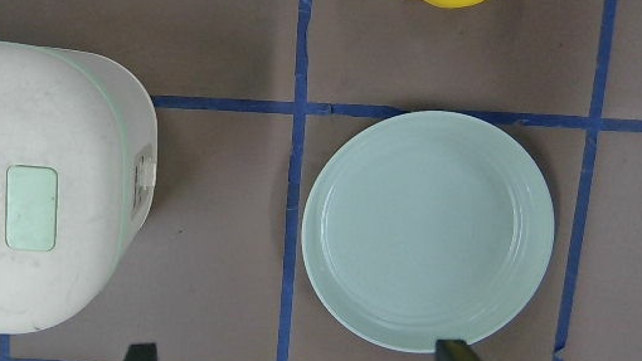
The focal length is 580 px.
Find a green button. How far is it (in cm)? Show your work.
Location: (30, 184)
Opposite edges: (32, 166), (32, 249)
Size in pixels = 249 - 166 = 83 px
Physical size ~ 4.4 cm
Depth = focal length * physical size / size in pixels = 580 * 4.4 / 83 = 30.7 cm
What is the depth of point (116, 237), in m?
0.33
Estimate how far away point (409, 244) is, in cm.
48.2
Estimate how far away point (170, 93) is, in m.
0.48
